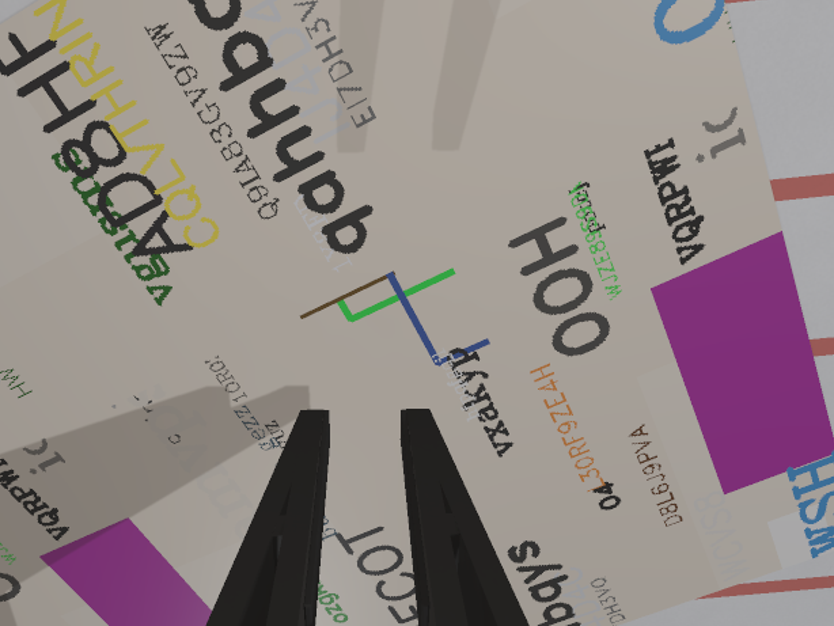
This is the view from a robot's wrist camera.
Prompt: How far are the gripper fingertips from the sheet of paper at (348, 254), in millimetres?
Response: About 36 mm

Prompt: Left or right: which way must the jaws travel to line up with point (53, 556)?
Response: Left

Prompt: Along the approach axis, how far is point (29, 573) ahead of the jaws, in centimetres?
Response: About 2.6 cm

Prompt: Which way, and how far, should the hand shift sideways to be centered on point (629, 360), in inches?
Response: Right: 2.5 in

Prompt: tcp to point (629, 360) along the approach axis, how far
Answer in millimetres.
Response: About 27 mm

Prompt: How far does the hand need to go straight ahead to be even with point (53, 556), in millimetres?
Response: About 26 mm

